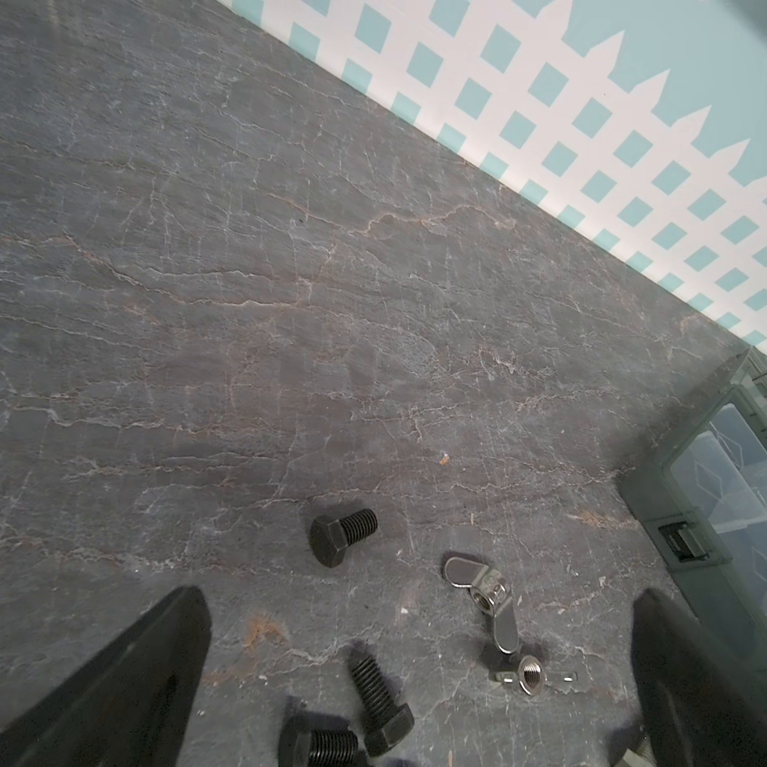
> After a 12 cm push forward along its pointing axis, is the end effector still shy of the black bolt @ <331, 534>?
nope
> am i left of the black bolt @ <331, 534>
nope
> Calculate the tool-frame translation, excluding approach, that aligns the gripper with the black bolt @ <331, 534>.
left by 3.9 cm; down by 7.7 cm
